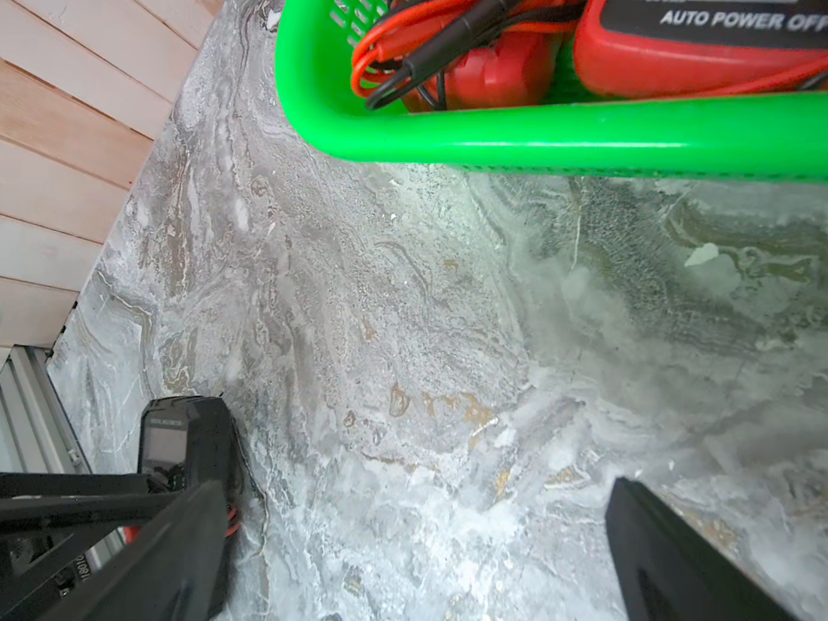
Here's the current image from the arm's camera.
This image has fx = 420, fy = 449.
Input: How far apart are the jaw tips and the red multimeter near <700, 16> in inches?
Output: Approximately 5.4 inches
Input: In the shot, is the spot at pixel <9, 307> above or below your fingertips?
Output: Above
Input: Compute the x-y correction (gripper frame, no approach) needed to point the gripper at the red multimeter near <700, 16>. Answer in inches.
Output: 2.9 inches to the right, 3.7 inches up
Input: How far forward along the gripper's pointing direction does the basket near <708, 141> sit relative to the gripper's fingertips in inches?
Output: Approximately 1.5 inches
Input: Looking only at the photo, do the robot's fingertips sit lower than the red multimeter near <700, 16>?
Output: Yes
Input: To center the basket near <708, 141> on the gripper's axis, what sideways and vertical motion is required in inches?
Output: 2.6 inches to the right, 2.7 inches up
